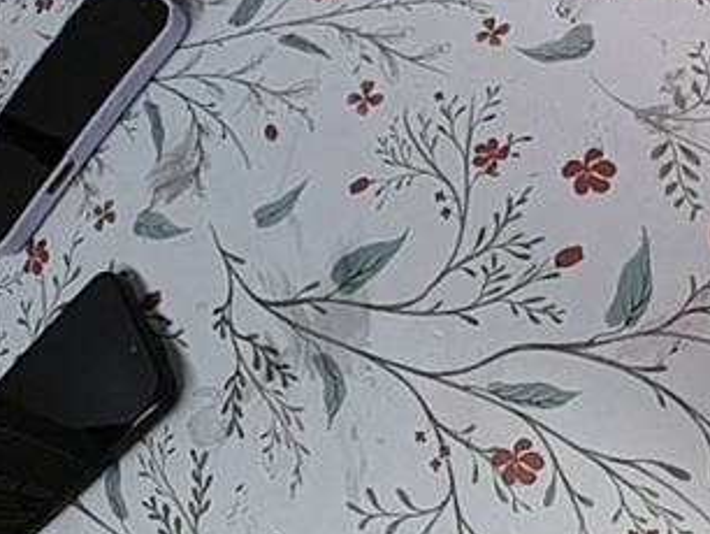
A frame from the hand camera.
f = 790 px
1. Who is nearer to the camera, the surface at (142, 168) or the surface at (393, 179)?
the surface at (393, 179)
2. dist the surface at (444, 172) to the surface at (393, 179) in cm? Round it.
roughly 2 cm
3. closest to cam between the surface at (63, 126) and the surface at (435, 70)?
the surface at (435, 70)
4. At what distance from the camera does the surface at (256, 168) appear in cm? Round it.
roughly 31 cm
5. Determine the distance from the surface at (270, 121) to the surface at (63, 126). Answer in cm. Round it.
roughly 11 cm
